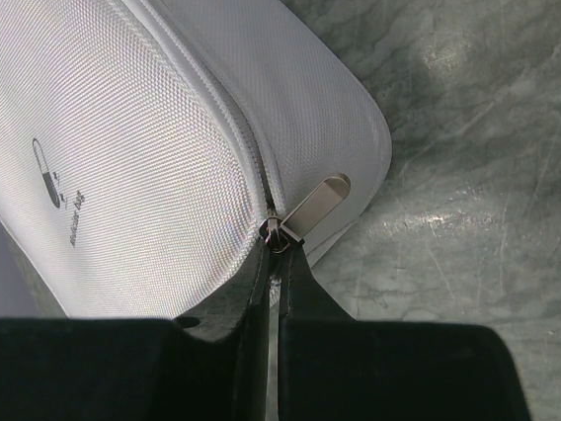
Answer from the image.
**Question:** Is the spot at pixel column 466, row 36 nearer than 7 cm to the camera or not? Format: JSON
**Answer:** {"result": false}

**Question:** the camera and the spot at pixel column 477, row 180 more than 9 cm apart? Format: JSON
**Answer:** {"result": true}

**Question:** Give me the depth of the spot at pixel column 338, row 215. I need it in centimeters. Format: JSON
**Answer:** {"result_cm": 16}

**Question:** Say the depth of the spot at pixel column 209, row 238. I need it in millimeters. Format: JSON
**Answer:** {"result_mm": 149}

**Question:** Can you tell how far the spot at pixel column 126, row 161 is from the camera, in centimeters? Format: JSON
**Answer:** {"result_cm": 16}

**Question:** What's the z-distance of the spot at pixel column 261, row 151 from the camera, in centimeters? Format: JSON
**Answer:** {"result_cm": 13}

